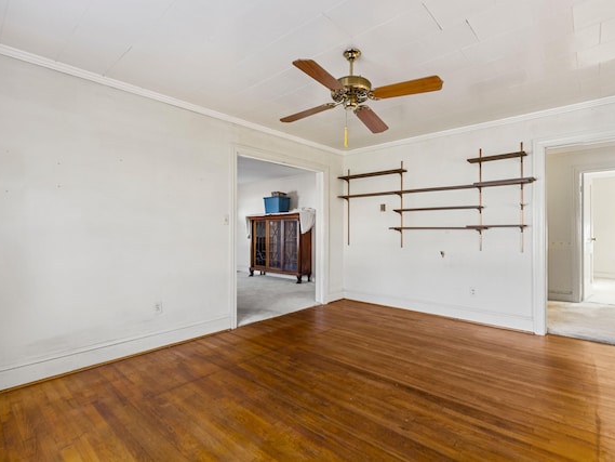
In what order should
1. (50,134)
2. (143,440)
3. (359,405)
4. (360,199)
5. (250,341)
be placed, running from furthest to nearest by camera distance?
(360,199) → (250,341) → (50,134) → (359,405) → (143,440)

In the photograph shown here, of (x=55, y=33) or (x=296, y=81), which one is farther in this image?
(x=296, y=81)

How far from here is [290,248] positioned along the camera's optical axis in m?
7.16

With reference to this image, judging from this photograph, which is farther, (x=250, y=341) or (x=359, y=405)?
(x=250, y=341)

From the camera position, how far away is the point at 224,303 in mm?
3713

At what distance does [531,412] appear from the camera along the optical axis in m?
2.01

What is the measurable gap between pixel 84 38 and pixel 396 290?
442 cm

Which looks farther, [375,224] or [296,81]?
[375,224]

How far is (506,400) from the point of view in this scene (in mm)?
2162

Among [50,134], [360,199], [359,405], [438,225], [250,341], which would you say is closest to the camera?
[359,405]

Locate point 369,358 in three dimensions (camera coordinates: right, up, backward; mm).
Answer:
(570, -1172, -2904)

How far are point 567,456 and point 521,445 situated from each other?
20cm

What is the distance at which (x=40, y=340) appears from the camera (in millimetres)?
2530

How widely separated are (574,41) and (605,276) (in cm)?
765

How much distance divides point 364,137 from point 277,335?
2914 millimetres

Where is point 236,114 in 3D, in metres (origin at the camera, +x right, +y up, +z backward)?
(-0.82, 1.34, -3.67)

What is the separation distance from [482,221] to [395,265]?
1365 mm

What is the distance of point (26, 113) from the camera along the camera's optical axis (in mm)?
2473

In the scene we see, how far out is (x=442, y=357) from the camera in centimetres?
292

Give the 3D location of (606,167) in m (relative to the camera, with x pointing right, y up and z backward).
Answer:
(4.63, 0.99, -4.80)

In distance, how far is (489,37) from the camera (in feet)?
6.99

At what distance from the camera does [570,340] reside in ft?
10.9

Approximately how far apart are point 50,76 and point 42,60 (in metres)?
0.12
